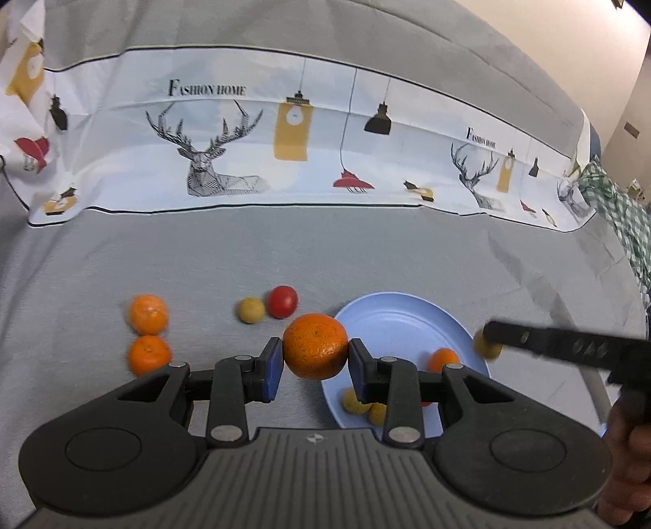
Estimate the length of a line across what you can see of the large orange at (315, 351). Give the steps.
Real span ≈ 3.4 cm
Endpoints: (315, 313), (315, 381)
Span in pixels = 381 - 313 = 68 px
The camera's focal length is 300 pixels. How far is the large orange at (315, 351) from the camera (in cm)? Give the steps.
Depth = focal length × real span / span in pixels = 300 × 3.4 / 68 = 15.0 cm
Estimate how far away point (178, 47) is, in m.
0.323
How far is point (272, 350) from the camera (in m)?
0.125
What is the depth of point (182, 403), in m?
0.076
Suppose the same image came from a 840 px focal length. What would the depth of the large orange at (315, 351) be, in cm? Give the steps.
Depth = focal length × real span / span in pixels = 840 × 3.4 / 68 = 42.0 cm
